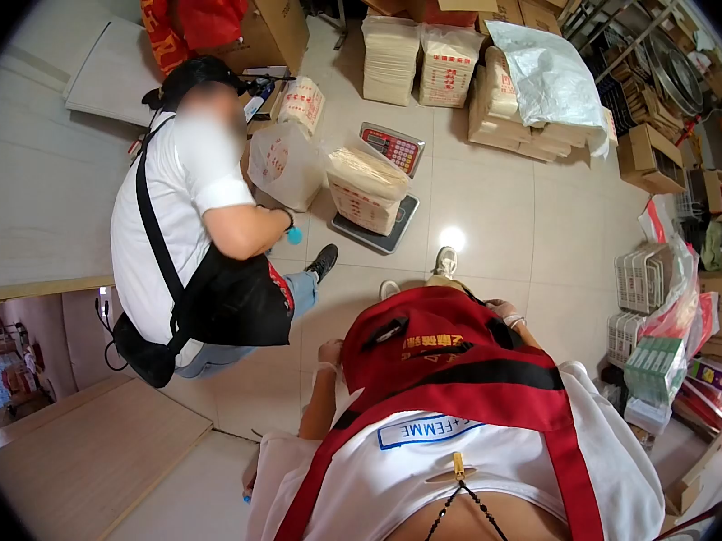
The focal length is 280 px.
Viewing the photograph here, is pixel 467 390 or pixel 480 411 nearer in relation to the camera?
pixel 480 411

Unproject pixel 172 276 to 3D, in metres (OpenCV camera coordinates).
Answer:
(-0.357, 0.011, 0.440)

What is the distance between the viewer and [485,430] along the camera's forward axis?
0.168 m

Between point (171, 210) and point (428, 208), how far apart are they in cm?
115.4

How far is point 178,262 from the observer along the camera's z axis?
466mm

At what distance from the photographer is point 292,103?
1158 mm

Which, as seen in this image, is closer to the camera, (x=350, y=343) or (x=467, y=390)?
(x=467, y=390)

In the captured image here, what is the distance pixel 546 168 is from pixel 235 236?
1.664m

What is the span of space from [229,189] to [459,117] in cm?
137.1

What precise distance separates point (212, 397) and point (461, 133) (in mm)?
2185

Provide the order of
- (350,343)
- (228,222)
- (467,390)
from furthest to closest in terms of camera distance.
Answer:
1. (350,343)
2. (228,222)
3. (467,390)

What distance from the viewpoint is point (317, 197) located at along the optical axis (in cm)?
138.6

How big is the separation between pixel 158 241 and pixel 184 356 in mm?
236

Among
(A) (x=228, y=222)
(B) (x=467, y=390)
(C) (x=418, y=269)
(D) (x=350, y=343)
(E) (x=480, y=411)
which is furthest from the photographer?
(C) (x=418, y=269)

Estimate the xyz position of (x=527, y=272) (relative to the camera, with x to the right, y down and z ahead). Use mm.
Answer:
(898, 8, 1306)

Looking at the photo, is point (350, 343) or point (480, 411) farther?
point (350, 343)

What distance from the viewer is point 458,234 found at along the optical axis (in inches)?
51.63

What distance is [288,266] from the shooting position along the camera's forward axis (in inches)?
54.61

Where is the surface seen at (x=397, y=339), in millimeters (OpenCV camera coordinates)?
(64, 124, 484)

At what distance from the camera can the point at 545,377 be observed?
196mm

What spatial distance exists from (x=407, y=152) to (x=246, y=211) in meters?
0.690

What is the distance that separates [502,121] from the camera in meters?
1.007

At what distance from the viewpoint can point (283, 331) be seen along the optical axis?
0.799 meters
